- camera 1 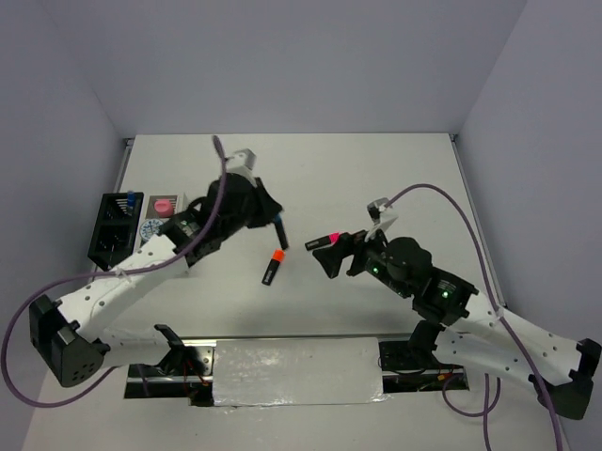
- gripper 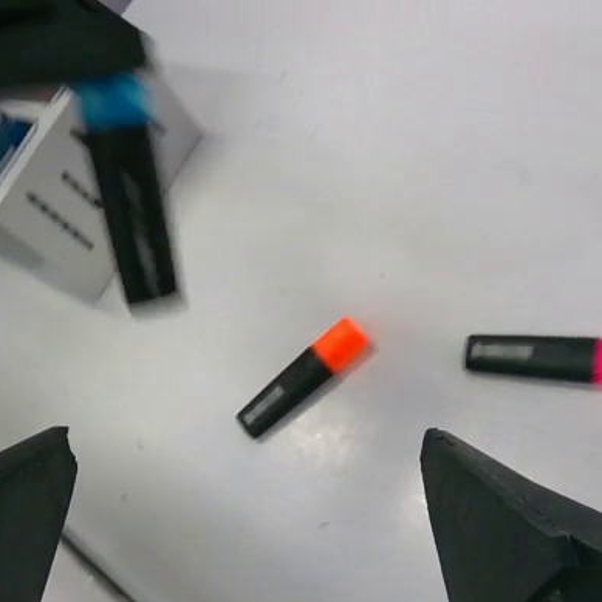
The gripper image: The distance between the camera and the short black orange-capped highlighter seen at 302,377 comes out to 41.1 cm.
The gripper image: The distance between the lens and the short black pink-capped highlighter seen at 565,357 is 34.0 cm.
